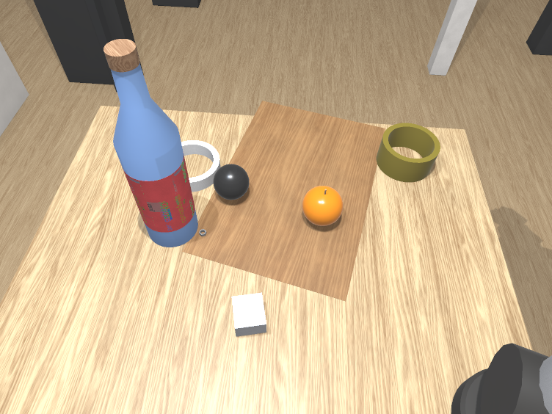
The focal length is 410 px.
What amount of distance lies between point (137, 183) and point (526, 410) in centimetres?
45.4

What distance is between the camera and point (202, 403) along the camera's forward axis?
1.576ft

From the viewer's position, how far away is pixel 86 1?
1503mm

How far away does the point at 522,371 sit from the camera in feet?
1.218

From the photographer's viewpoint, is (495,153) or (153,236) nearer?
(153,236)

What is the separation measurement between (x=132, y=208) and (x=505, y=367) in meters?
0.534

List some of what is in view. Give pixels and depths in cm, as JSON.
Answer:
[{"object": "ball", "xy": [231, 181], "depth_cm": 62.0}, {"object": "bottle", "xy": [150, 153], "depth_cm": 45.5}, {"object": "block", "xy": [249, 314], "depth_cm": 51.8}]

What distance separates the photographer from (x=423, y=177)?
698 millimetres

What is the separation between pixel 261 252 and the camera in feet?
1.984

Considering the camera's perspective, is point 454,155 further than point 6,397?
Yes

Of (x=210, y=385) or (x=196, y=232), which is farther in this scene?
(x=196, y=232)

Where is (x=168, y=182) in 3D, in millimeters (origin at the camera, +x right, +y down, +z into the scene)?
(-131, -30, 499)

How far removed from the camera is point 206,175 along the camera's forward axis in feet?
2.167

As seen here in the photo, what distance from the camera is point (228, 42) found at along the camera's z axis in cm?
209.7

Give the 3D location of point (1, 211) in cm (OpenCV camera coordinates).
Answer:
(-96.0, 1.7, 141.9)

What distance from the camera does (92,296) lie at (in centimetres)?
55.5

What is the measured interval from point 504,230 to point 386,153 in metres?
0.984

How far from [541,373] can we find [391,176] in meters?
0.388
